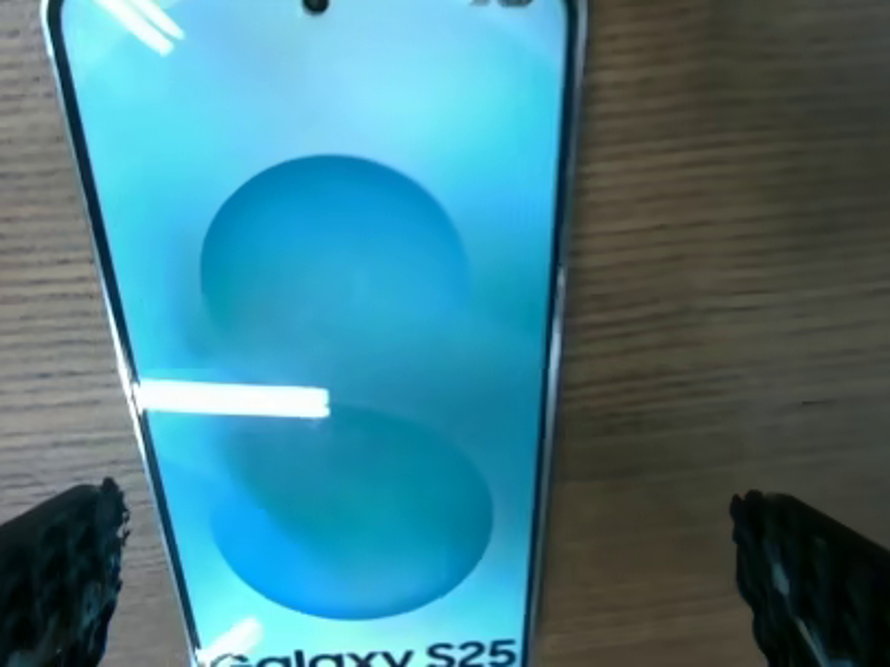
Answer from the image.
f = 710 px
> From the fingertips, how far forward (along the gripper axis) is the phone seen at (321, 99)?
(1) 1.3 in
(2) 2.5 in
(1)
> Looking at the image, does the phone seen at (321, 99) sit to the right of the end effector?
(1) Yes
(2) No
(2)
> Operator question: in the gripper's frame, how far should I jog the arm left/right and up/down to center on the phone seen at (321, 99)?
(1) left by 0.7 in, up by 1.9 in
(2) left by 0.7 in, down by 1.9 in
(1)
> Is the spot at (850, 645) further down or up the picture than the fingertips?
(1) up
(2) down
(2)
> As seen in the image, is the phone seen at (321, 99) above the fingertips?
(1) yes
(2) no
(1)
